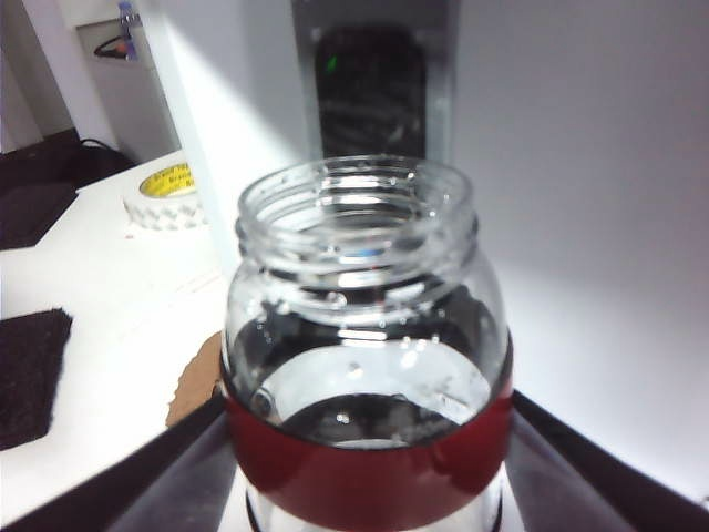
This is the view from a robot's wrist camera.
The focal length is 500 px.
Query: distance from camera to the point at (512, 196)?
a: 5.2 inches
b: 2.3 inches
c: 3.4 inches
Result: a
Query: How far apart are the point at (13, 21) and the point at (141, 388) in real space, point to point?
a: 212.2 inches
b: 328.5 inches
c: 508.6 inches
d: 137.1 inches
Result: d
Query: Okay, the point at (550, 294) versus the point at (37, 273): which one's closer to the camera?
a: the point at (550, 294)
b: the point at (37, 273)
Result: a
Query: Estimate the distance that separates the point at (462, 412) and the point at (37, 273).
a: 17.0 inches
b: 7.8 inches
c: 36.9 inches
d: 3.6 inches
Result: a
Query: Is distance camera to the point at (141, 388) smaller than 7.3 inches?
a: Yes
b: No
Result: b
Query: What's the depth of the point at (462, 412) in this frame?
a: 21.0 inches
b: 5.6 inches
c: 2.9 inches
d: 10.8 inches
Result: c
